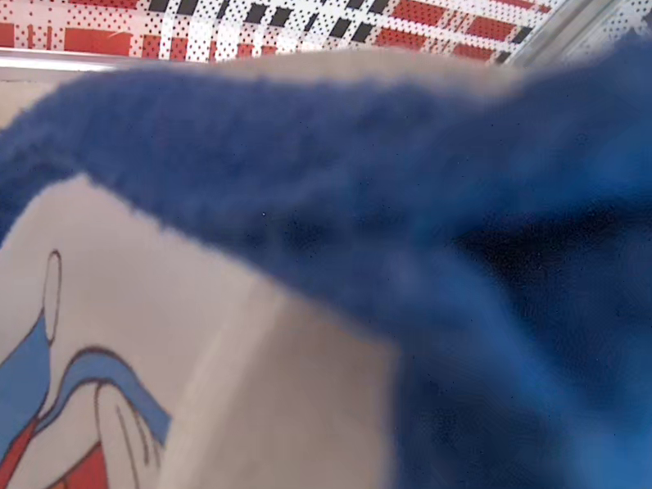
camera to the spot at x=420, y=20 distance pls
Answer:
I'd estimate 29.3 inches.
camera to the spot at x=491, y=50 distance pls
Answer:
I'd estimate 33.7 inches.
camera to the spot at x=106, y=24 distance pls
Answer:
I'd estimate 21.1 inches.
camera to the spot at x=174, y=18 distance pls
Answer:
I'd estimate 22.6 inches.
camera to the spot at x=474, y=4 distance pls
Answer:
I'd estimate 30.0 inches.
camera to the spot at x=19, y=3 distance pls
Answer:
I'd estimate 18.6 inches.
